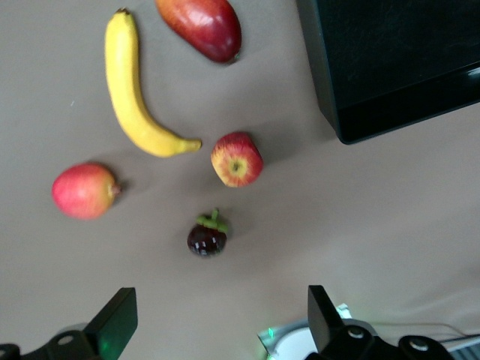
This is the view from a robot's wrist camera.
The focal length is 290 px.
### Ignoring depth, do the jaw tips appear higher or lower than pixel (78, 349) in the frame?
The jaw tips are higher in the frame.

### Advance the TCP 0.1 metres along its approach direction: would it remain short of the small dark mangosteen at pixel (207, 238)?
yep

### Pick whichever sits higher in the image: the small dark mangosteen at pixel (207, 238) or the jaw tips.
In the image, the small dark mangosteen at pixel (207, 238) appears higher than the jaw tips.

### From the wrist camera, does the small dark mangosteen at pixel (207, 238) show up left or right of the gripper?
Looks like left.

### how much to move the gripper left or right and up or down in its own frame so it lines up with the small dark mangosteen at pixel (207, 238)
It's 0.043 metres left and 0.047 metres down.

